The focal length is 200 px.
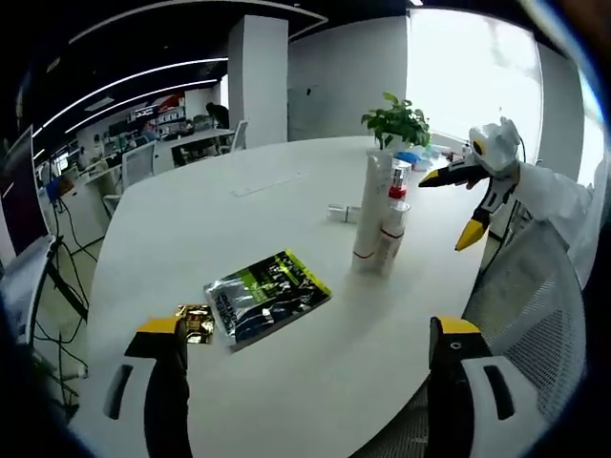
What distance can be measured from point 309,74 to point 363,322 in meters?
3.842

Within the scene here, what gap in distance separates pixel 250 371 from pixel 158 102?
21.114 feet

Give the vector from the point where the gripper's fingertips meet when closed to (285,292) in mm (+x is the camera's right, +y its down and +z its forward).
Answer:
(-31, 40, 154)

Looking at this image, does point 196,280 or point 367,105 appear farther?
point 367,105

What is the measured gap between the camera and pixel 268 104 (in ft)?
8.421

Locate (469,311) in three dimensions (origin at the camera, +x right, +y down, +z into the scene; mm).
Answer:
(254, 131, 226)

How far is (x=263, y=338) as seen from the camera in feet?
0.717

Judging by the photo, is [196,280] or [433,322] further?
[196,280]

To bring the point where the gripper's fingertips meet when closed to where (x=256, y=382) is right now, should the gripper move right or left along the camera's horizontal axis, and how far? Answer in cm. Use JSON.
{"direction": "left", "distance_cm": 5.5}

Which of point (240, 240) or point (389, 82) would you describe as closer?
point (240, 240)

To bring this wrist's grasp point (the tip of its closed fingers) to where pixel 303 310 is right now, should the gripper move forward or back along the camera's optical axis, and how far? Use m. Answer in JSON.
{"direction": "forward", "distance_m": 0.128}

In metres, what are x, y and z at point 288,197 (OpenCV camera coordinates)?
(-0.054, -0.082, 0.534)

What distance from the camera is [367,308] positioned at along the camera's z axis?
0.256 m

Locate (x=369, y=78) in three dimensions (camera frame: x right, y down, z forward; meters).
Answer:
(0.849, -2.099, 2.167)

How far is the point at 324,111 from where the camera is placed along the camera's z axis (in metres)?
2.975

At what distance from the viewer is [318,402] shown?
0.153 meters

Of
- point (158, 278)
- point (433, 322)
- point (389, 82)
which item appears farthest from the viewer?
point (389, 82)

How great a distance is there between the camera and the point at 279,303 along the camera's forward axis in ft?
0.852

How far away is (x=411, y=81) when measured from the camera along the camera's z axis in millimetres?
1820

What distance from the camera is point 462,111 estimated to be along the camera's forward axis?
152.7 centimetres

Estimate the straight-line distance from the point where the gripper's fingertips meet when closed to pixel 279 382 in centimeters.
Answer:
12.9

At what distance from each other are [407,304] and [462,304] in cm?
10.6

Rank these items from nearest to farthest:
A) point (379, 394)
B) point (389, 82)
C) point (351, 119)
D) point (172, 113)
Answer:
point (379, 394), point (389, 82), point (351, 119), point (172, 113)

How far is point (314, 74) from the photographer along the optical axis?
2.761 metres

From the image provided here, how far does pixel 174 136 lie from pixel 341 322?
10.510 feet

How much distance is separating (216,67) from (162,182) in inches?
229.29

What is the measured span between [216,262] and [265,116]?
9.640ft
